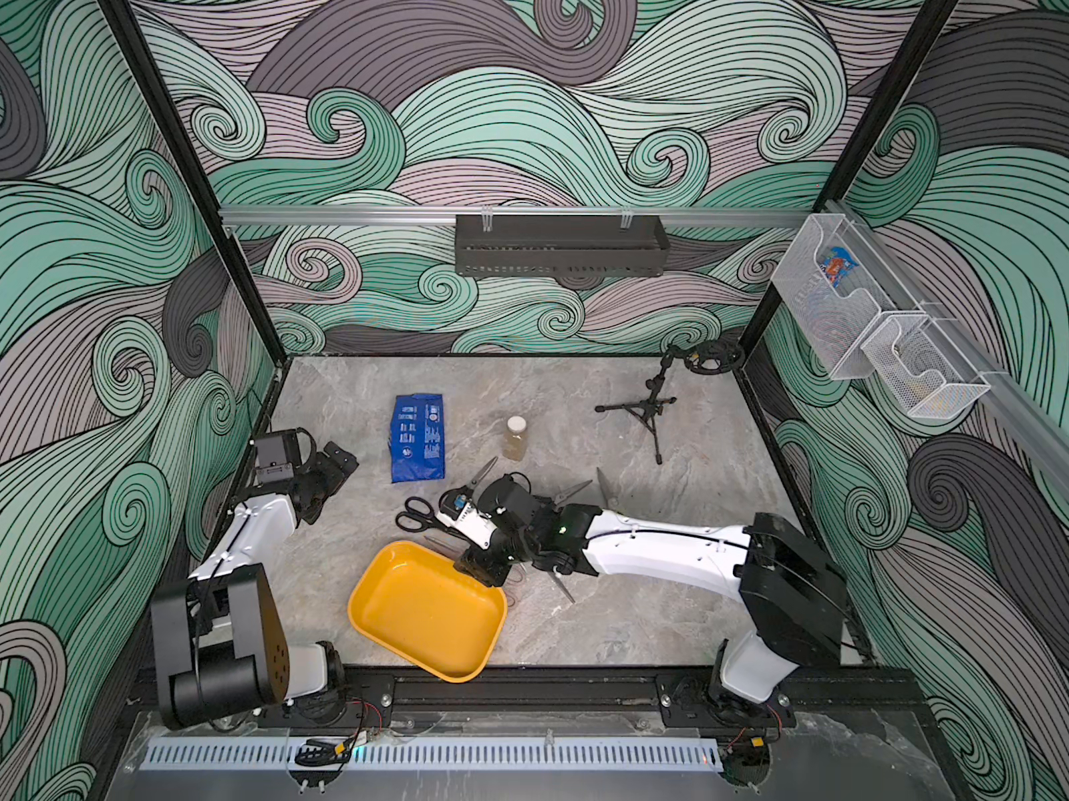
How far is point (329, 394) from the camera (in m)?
1.16
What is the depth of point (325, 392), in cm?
116.3
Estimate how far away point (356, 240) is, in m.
1.04
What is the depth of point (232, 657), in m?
0.43
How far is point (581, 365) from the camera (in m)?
1.23
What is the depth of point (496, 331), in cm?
121.4
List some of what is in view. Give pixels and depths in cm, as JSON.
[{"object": "black mini tripod stand", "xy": [717, 358], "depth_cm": 84.3}]
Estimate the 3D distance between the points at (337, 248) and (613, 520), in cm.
81.9
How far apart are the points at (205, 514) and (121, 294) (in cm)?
45.1
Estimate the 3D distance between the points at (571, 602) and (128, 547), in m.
0.72
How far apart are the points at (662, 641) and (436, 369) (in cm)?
75.2
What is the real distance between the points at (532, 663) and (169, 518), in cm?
67.1
